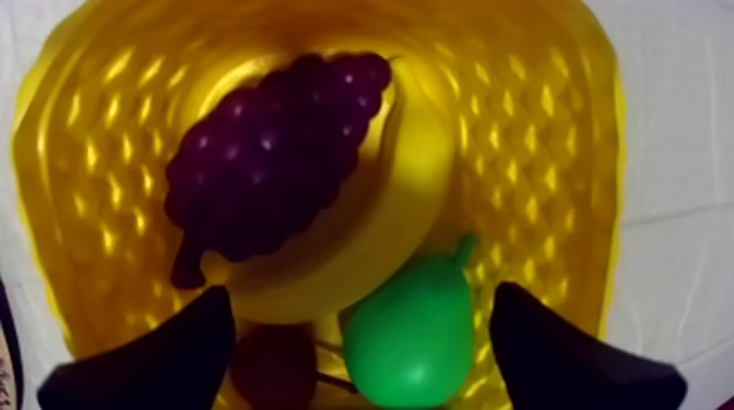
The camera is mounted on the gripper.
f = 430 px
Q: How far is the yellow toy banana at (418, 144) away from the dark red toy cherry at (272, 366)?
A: About 12.5 cm
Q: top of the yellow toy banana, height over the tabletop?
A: About 3.6 cm
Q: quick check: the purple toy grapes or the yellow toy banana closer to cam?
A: The purple toy grapes
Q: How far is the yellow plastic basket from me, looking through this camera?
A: About 15.6 cm
